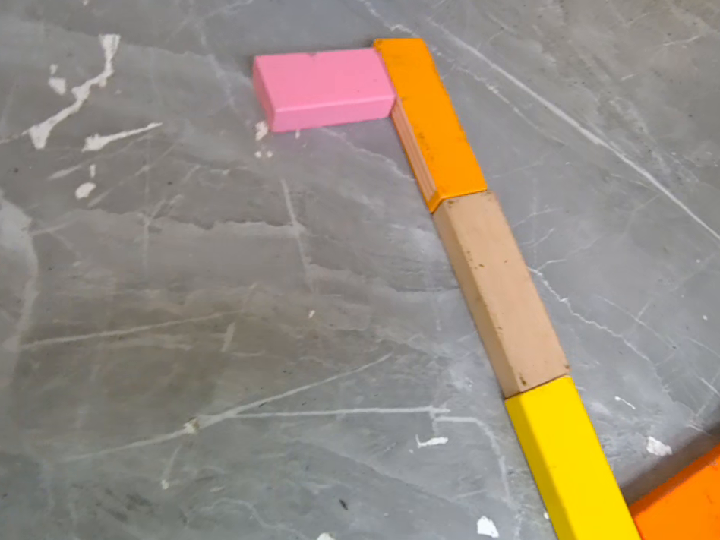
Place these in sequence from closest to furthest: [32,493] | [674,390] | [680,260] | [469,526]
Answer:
[32,493]
[469,526]
[674,390]
[680,260]

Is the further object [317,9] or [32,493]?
[317,9]

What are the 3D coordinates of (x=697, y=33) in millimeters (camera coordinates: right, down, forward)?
(259, -168, 379)

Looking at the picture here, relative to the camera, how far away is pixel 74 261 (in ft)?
0.649

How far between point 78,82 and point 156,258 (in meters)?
0.079

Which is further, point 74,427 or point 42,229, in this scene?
point 42,229

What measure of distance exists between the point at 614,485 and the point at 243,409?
154 mm

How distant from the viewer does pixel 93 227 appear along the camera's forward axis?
205 mm

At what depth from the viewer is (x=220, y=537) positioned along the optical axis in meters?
0.172

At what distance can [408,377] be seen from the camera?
0.211 metres

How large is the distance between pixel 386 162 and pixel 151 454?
6.16 inches

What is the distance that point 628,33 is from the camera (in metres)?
0.352

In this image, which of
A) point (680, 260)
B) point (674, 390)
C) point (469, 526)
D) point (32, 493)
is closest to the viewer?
point (32, 493)

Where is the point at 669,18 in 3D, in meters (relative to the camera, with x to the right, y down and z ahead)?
(0.234, -0.175, 0.376)

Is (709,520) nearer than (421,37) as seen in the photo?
Yes

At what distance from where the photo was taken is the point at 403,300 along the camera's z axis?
0.225m

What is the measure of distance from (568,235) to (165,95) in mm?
203

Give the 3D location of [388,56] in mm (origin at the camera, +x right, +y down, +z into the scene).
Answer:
(16, -97, 261)

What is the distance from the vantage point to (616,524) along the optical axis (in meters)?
0.192

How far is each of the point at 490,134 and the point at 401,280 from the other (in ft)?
0.337

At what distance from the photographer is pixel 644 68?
34.1 cm

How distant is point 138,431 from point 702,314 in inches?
11.23

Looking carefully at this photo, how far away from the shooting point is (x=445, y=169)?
24.3cm
